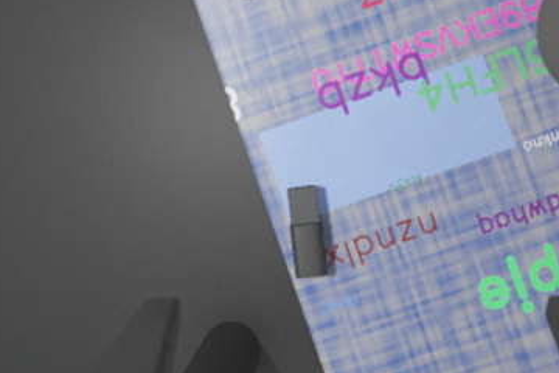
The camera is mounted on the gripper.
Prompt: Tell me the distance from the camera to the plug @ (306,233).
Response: It's 32.8 cm away.

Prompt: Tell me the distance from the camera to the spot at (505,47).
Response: It's 33.5 cm away.

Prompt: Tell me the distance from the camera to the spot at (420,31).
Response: It's 33.8 cm away.

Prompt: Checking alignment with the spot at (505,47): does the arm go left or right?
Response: Right, that's it.

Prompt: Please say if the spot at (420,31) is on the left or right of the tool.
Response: right

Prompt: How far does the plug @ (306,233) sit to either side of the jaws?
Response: I'd say 0.4 cm to the left.

